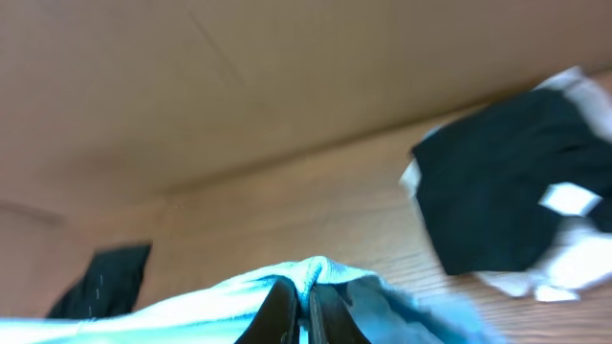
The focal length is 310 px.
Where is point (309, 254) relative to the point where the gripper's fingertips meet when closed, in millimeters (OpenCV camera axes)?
(12, 121, 479)

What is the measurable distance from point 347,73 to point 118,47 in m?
0.332

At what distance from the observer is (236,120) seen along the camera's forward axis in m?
0.582

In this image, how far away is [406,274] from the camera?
0.490 metres

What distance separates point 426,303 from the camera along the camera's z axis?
460 mm

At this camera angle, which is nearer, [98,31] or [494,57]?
[98,31]

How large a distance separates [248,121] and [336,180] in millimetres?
207

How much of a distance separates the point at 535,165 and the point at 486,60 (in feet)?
0.707

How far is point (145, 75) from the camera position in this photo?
472 mm

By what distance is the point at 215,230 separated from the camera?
0.691 meters

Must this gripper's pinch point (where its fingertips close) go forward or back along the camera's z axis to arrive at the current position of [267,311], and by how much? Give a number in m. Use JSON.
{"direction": "back", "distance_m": 0.030}

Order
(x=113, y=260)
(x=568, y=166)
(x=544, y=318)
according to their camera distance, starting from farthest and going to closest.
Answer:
1. (x=113, y=260)
2. (x=544, y=318)
3. (x=568, y=166)

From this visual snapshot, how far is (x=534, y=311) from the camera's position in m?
0.405

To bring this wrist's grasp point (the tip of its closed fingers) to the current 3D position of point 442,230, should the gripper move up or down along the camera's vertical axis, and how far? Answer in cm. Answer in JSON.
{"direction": "down", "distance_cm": 4.3}

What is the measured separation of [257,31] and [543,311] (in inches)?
20.77

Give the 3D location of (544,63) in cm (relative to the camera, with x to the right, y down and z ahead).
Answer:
(39.1, -17.3, 49.7)

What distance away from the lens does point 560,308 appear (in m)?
0.395

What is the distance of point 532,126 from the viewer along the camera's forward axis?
370 mm

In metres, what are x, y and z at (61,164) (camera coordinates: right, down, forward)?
(-0.540, -0.013, 0.686)

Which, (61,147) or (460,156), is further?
(61,147)

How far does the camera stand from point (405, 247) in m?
0.510

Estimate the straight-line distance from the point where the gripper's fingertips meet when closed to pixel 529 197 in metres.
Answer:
0.350

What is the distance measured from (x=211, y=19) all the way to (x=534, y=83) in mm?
539

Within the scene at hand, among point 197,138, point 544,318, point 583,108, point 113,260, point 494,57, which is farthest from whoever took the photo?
point 113,260

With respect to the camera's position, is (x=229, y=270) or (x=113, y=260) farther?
(x=113, y=260)

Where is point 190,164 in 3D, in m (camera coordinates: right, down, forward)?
(-0.259, -0.013, 0.713)

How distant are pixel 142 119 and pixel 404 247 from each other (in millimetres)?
515
